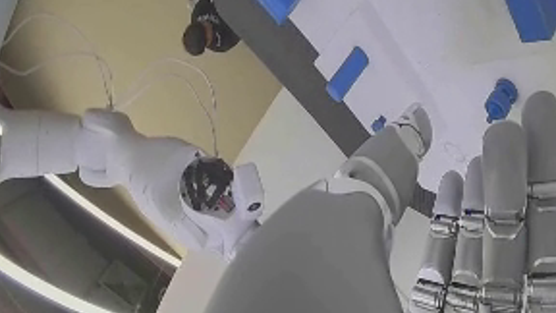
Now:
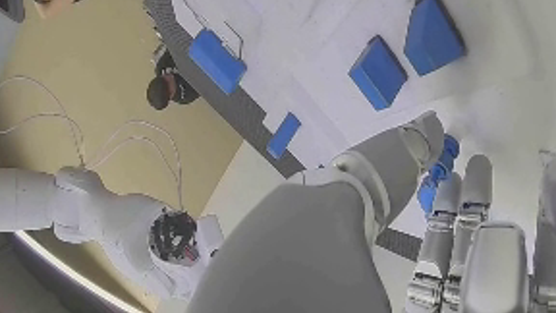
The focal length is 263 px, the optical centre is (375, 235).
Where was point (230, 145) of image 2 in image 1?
[271, 91]
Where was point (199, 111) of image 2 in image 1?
[238, 56]
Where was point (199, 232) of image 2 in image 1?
[236, 182]
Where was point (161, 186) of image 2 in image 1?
[194, 128]
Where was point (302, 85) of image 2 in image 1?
[380, 13]
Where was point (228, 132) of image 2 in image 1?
[269, 79]
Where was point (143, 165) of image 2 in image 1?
[178, 107]
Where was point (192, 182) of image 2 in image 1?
[227, 126]
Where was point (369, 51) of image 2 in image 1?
out of view
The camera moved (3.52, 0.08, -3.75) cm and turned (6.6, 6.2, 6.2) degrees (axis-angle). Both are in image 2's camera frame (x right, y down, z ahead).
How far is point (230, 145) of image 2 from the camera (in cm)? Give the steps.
Match in image 1: (271, 91)
Lens distortion: too large to triangulate
Estimated depth ≈ 200.9 cm
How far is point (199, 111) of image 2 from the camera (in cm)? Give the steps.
Match in image 1: (238, 56)
Lens distortion: too large to triangulate
Estimated depth ≈ 193.1 cm
